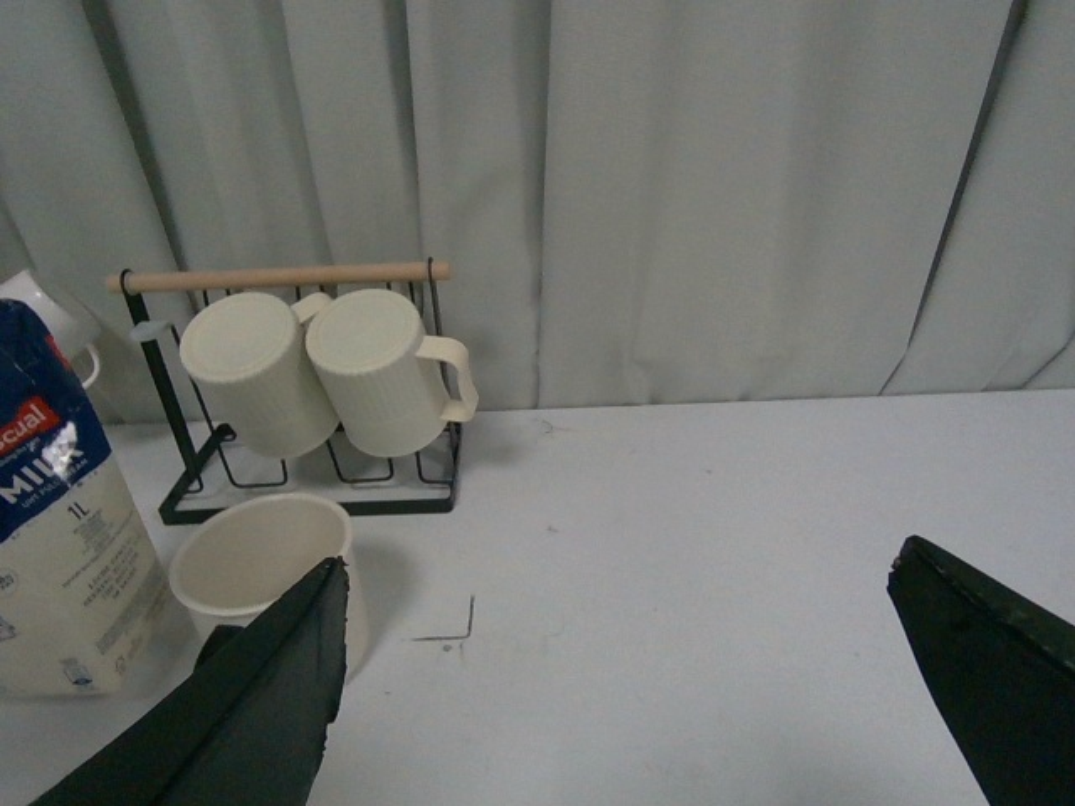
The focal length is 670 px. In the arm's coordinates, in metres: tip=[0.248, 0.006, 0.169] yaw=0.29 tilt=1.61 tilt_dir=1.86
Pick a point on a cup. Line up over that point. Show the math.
Cup: pixel (271, 556)
Where the gripper would land: below the image
Offset right in the image ≈ -0.178 m
Offset up in the image ≈ 0.241 m
Image right, in the arm's axes = (cos(yaw), sin(yaw)) = (cos(0.29), sin(0.29)) = (0.958, 0.286)
Image up, in the arm's axes = (-sin(yaw), cos(yaw)) = (-0.286, 0.958)
Move = offset right × image right + offset up × image up = -0.178 × (0.958, 0.286) + 0.241 × (-0.286, 0.958) = (-0.239, 0.180) m
New position = tip + move = (0.248, 0.006) + (-0.239, 0.180) = (0.009, 0.186) m
Length of the move = √((-0.239)² + 0.180²) = 0.299 m
Lined up before the move (within 0.02 m)? 0.299 ≥ 0.02, so no
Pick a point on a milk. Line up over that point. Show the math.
Milk: pixel (59, 538)
Where the gripper would land: below the image
Offset right in the image ≈ -0.228 m
Offset up in the image ≈ 0.159 m
Image right, in the arm's axes = (cos(yaw), sin(yaw)) = (cos(0.29), sin(0.29)) = (0.958, 0.286)
Image up, in the arm's axes = (-sin(yaw), cos(yaw)) = (-0.286, 0.958)
Move = offset right × image right + offset up × image up = -0.228 × (0.958, 0.286) + 0.159 × (-0.286, 0.958) = (-0.264, 0.087) m
New position = tip + move = (0.248, 0.006) + (-0.264, 0.087) = (-0.016, 0.093) m
Length of the move = √((-0.264)² + 0.087²) = 0.278 m
Lined up before the move (within 0.02 m)? 0.278 ≥ 0.02, so no
